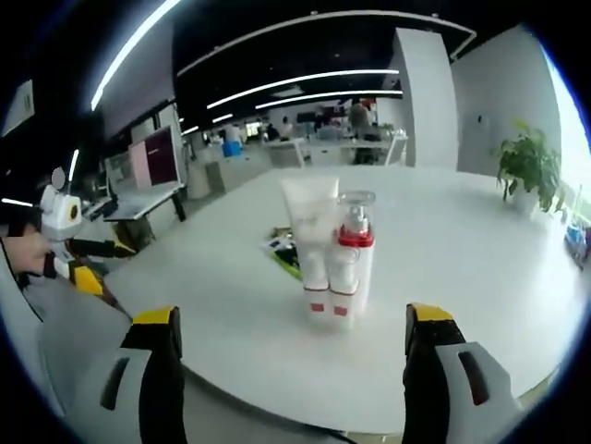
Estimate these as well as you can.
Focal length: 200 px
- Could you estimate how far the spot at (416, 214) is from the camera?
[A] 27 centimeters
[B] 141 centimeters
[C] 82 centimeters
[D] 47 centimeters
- D
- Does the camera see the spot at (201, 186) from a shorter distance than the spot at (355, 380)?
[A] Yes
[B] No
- B
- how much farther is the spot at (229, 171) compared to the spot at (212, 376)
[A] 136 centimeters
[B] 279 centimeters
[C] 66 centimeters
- B
